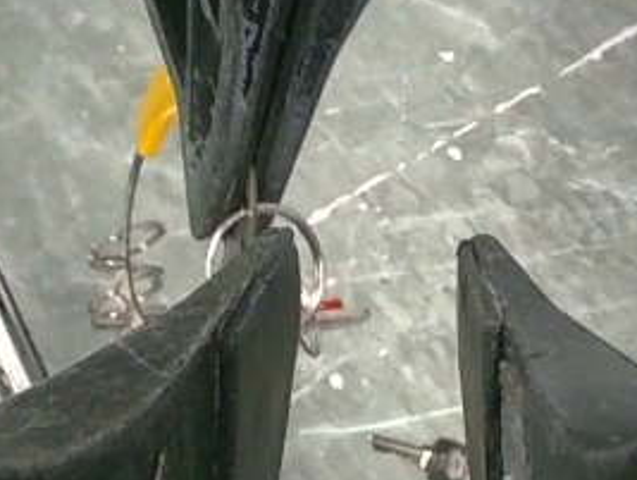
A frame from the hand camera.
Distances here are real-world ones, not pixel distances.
d(the point at <418, 328>, the point at <423, 151>) ... 9.9 cm.
camera range to the table @ <611, 142> ... 52.1 cm.
depth of the point at <418, 328> ... 51.7 cm.
the point at <32, 337> depth (from camera) ... 54.3 cm.
distance from the point at <32, 337> to the table @ <611, 142> ... 34.2 cm.
sensor-to-point at <94, 232> distance ... 54.8 cm.
the point at <36, 244> depth from viewpoint ... 55.1 cm.
